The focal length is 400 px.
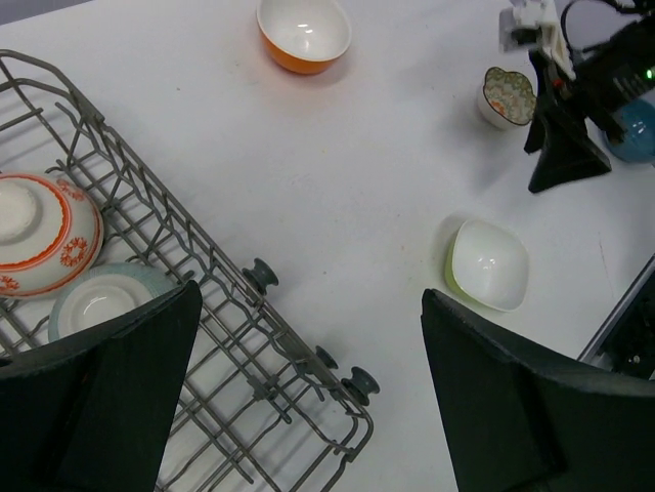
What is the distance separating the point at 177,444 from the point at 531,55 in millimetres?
465

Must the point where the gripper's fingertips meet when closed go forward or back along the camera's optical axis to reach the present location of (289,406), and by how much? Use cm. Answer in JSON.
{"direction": "forward", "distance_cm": 23.2}

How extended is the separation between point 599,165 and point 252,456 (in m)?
0.42

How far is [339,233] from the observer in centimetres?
46.2

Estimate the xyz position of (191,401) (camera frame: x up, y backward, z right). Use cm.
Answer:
(-13.6, -35.7, -12.0)

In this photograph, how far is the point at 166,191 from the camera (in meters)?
0.32

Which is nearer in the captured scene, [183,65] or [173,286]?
[173,286]

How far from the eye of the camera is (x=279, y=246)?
43.6cm

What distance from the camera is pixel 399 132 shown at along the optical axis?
1.754ft

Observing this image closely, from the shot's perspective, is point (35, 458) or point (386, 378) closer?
point (35, 458)

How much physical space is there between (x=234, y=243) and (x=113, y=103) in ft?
0.67

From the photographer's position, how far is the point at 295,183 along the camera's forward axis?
0.47 meters

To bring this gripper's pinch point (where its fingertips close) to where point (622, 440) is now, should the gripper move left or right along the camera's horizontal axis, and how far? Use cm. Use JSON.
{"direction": "right", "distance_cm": 4.4}

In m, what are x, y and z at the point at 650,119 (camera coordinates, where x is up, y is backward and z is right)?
(0.214, -0.658, 0.538)

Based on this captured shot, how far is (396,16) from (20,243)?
57.3 cm

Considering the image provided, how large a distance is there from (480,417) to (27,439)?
8.9 centimetres

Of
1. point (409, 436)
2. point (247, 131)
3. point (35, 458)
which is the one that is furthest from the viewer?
point (247, 131)

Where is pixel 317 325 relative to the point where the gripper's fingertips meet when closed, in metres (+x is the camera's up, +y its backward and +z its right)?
(-0.063, -0.271, -0.003)

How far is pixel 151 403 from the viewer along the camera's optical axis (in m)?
0.11

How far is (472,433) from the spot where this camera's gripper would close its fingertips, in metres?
0.07

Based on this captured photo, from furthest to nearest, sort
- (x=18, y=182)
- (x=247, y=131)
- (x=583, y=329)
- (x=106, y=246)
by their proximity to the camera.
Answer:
(x=583, y=329)
(x=247, y=131)
(x=106, y=246)
(x=18, y=182)

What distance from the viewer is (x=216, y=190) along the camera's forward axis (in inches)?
17.12

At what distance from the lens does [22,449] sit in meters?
0.06

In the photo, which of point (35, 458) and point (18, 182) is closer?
point (35, 458)

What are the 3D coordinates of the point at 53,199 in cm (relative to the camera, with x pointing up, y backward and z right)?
(4.0, -32.5, -22.3)

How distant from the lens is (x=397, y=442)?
0.41m

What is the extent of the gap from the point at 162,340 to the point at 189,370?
11.05 inches
